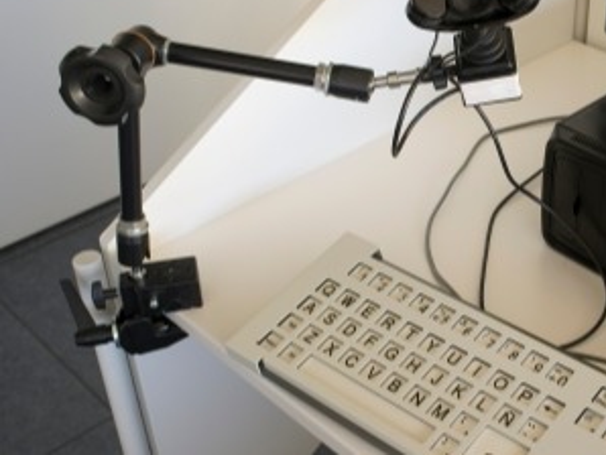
(1) how long is the keyboard key at (x=369, y=401) actually, not in the image
Solution: 4.6 in
